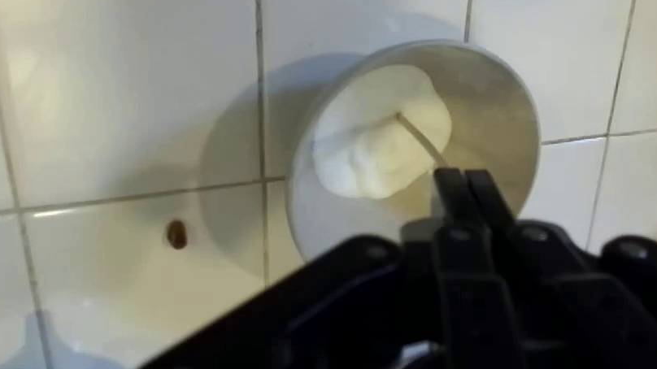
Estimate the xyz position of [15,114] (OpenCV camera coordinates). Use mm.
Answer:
(-132, -30, 258)

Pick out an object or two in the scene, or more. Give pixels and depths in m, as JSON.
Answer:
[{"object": "thin pale straw", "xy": [419, 137], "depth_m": 0.324}]

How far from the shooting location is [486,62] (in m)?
0.28

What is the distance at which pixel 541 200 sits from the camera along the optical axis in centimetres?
37.5

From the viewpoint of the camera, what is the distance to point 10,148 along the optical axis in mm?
263

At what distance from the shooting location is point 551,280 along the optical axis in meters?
0.10

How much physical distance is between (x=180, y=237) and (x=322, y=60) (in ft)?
0.37

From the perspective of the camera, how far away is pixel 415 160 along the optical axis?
333 millimetres

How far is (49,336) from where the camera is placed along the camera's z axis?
12.05 inches

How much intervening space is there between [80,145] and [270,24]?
0.10m

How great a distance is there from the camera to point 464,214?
0.14m

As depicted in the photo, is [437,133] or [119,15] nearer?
[119,15]

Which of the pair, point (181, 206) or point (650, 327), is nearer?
point (650, 327)

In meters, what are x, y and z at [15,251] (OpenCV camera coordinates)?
(-0.142, 0.030, 0.283)

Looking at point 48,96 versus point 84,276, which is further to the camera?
point 84,276

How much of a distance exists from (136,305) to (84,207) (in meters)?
0.06

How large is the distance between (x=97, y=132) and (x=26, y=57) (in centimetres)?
4.2

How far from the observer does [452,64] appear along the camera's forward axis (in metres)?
0.29
